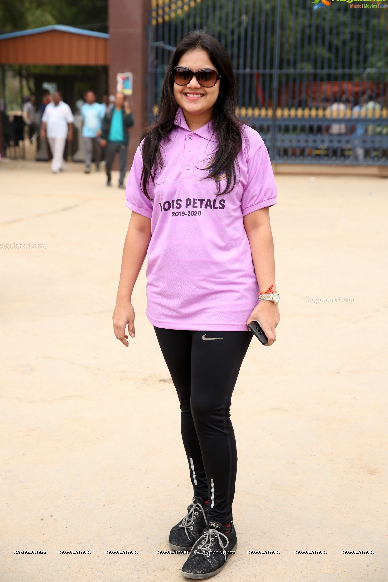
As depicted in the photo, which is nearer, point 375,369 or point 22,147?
point 375,369

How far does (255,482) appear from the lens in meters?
2.92

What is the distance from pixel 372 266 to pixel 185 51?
4.72 metres

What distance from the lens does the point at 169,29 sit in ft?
67.7

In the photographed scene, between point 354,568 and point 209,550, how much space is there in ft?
1.67

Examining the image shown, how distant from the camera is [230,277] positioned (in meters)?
2.24

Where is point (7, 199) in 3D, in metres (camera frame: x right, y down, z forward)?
(-3.06, -1.50, 11.11)

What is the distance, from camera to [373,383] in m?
3.95

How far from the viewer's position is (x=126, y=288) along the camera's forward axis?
247 centimetres

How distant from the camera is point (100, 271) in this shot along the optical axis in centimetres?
638

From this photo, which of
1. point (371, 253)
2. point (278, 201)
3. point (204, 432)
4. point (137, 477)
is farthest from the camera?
point (278, 201)

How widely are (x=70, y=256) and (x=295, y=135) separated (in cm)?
898

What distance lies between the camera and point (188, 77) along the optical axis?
224 centimetres

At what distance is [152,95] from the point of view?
14810mm

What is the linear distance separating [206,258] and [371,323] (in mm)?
3049

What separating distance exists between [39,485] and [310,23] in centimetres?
2105

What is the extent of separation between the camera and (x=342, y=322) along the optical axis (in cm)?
499

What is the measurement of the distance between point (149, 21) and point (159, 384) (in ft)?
40.7

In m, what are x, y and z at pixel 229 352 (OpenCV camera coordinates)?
(0.12, 0.20, 2.24)

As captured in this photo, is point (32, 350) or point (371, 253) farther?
point (371, 253)

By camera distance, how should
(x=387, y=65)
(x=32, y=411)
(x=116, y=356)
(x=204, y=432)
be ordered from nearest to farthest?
(x=204, y=432)
(x=32, y=411)
(x=116, y=356)
(x=387, y=65)

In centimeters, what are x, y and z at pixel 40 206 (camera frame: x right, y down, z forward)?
(-234, -128, 1032)
